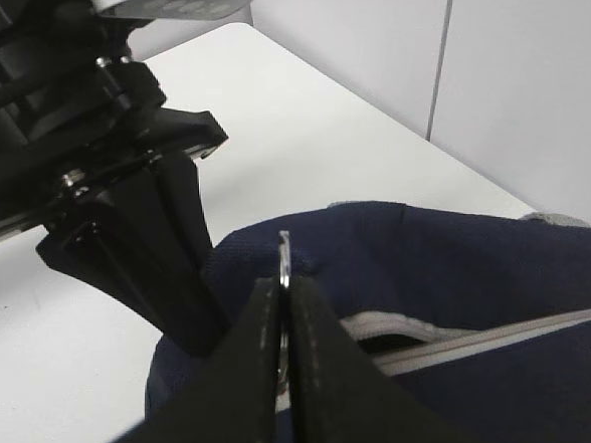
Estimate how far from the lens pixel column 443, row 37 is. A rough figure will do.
0.47 meters or so.
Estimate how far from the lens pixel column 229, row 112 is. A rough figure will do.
0.65 meters or so.
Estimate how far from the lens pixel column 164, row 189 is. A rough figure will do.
0.18 meters or so.
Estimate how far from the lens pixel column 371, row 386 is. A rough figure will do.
0.07 meters or so.
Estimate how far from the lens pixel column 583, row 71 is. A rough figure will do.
0.37 meters or so.
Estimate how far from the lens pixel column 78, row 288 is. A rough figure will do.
0.48 meters or so.
